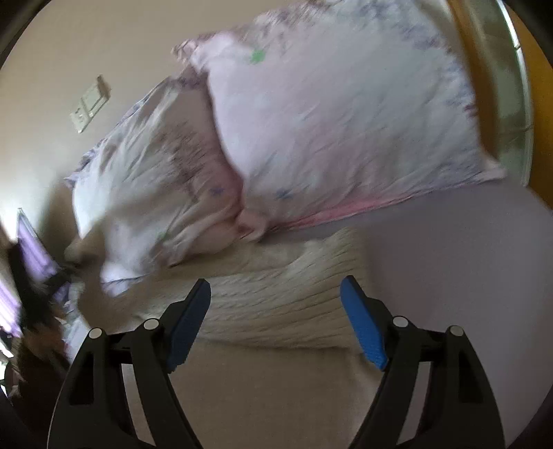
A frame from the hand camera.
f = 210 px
Give the depth of the point at pixel <277, 294> relative to the camera. Tell me briefly.
9.9 inches.

Is point <217, 344> less than 20 inches from the camera? Write 1 for yes and 0 for no.
1

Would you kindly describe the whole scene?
The photo looks down at a bed where a beige cloth is spread out in front of pillows with a floral pattern. Two dark gripper fingers with blue inner pads reach in from the bottom edge. A pale wall with a switch plate is behind the bed, and something dark and blurry is at the left edge.

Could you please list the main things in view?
Pillows, beige cloth, bed, wall switch, gripper fingers

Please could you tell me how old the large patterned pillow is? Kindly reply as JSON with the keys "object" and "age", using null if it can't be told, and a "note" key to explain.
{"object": "large patterned pillow", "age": null, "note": "The pillow's age can't be told from the photo."}

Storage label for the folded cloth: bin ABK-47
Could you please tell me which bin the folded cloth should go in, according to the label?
The folded cloth should go in bin ABK-47.

Estimate depth: point <373, 220>. Tell me briefly.
Approximately 11.2 inches.

What's the straight distance from point <129, 115> over to the point at pixel <277, 294>? Tell me briefly.
Straight line: 16.8 inches.

